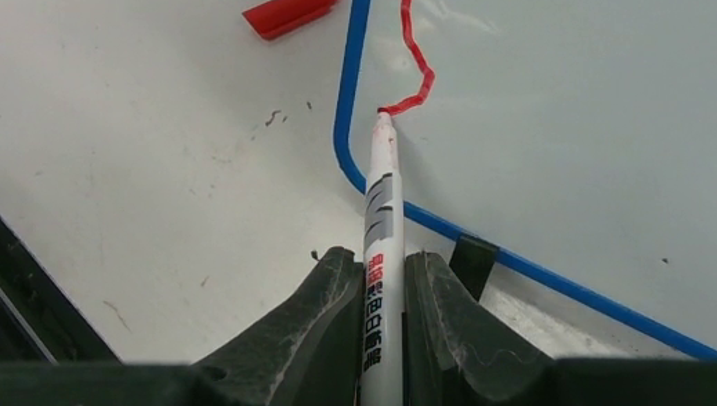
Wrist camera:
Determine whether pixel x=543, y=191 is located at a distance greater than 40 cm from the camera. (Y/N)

N.

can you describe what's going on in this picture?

a dark gripper is holding a white marker with its tip against a whitish board that has a blue border. a wobbly red line runs up from the tip, and a red cap-like piece lies on the pale surface off to the upper left. there are a few dark specks and scuffs on the surface, and a small black clip-like piece sits on the blue edge.

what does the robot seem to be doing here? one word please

drawing

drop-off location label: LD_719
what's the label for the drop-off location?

the drop-off location label is LD_719.

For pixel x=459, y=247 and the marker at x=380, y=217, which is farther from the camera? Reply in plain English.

That would be pixel x=459, y=247.

